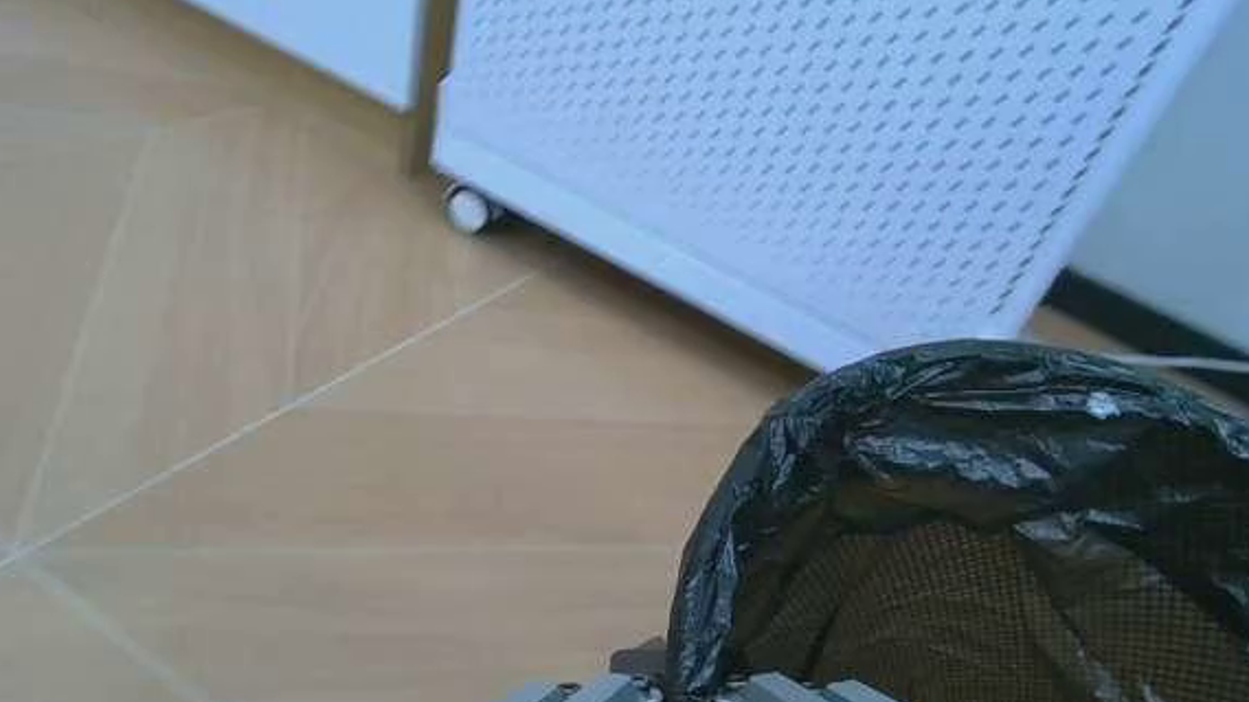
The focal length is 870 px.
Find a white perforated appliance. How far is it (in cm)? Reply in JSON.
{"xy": [852, 137], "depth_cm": 63.9}
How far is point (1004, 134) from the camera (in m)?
0.589
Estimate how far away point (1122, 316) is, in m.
1.082
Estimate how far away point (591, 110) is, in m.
0.734
